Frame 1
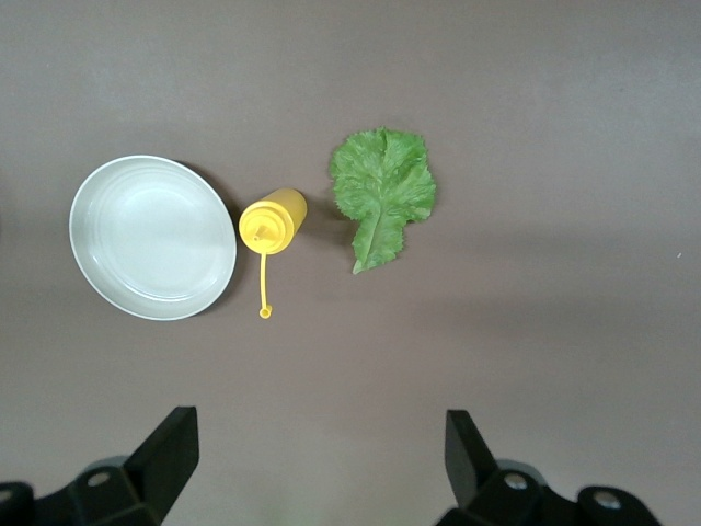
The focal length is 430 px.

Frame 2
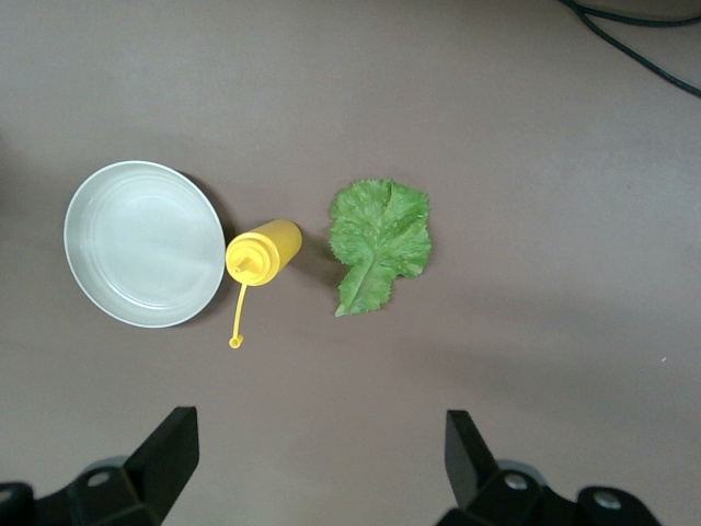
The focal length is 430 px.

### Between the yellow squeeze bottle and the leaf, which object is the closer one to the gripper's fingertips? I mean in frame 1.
the yellow squeeze bottle

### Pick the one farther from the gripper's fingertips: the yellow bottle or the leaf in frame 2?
the leaf

